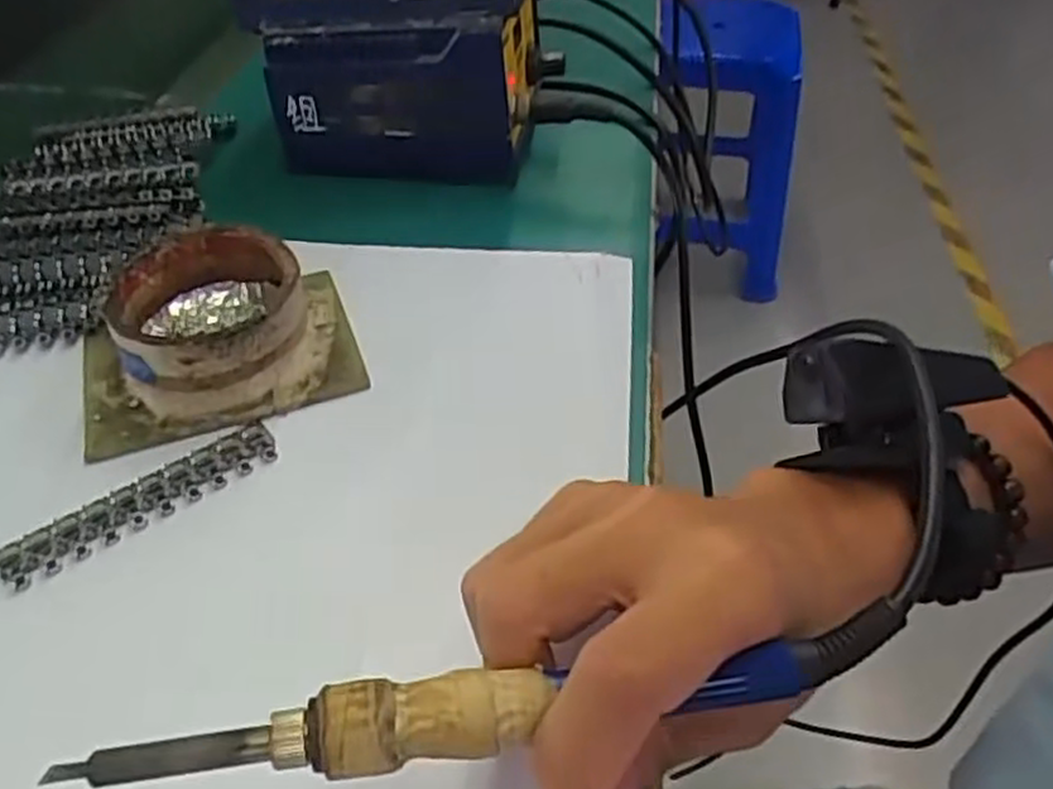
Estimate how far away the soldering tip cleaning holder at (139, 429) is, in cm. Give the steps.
Edges: (82, 405), (353, 331)
Physical size ≈ 12.5 cm
Size in pixels = sqrt((353 - 82)^2 + (405 - 331)^2) = 281 px
Focal length ≈ 850 px
Distance = focal length * physical size / size in pixels = 850 * 12.5 / 281 = 37.8 cm
